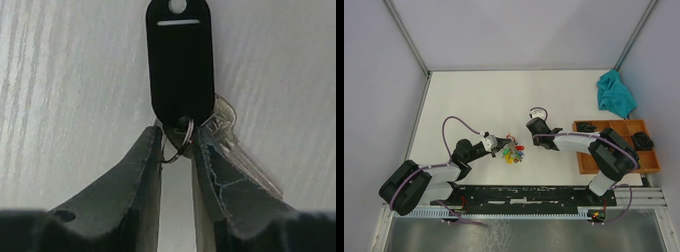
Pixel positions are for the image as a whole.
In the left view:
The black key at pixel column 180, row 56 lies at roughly 14.6 centimeters from the camera.
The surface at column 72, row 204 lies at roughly 8.4 centimeters from the camera.
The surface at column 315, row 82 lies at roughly 15.1 centimeters from the camera.
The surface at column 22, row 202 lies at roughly 16.4 centimeters from the camera.
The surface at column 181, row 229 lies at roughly 16.7 centimeters from the camera.
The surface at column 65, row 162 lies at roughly 15.9 centimeters from the camera.
